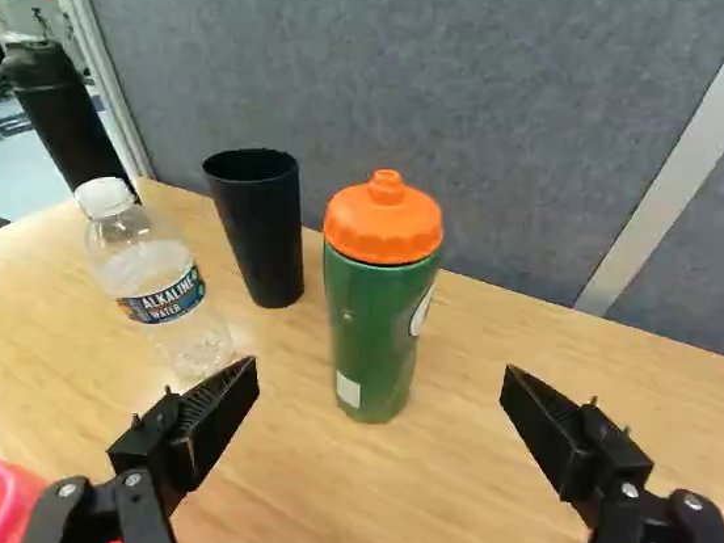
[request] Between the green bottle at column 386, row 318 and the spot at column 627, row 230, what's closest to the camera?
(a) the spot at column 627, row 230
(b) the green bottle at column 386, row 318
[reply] (b) the green bottle at column 386, row 318
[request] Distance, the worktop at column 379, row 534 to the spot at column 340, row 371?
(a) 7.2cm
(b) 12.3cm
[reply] (b) 12.3cm
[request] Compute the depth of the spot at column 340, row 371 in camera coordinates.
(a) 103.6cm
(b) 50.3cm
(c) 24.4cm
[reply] (c) 24.4cm
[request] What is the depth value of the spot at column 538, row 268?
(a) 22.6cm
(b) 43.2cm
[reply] (b) 43.2cm
